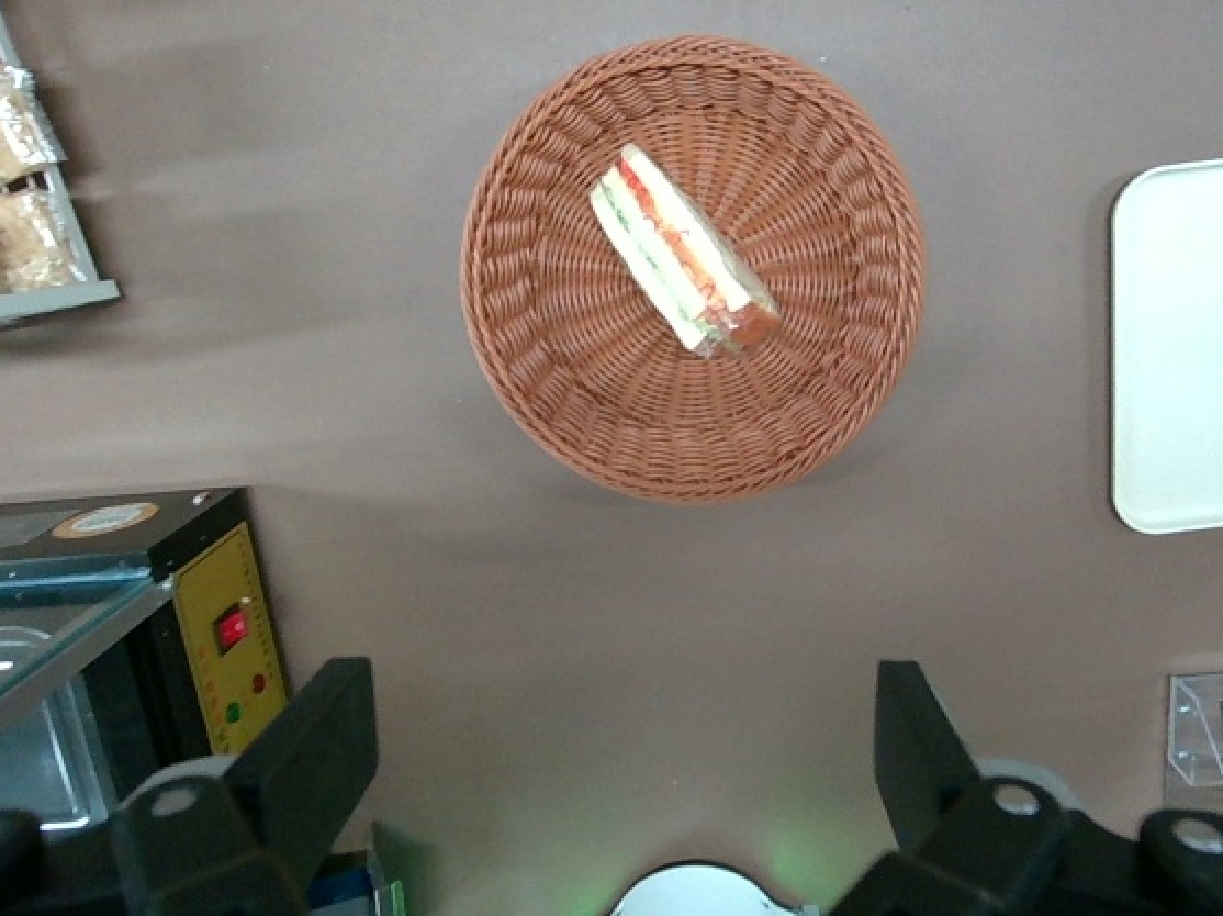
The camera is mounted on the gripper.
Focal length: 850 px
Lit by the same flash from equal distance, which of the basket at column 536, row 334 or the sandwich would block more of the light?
The basket.
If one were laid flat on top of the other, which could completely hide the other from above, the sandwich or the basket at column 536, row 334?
The basket.
